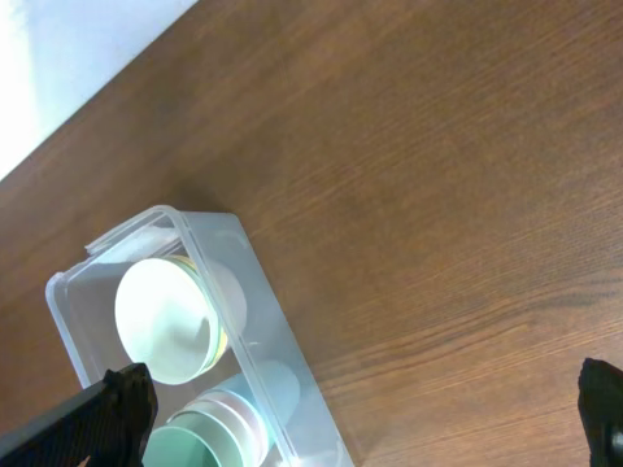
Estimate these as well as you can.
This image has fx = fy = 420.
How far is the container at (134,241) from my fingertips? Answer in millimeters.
365 millimeters
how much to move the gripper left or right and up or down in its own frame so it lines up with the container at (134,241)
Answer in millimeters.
211 millimeters to the left, then 101 millimeters down
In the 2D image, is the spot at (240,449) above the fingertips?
no
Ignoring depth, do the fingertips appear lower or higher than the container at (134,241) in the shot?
lower
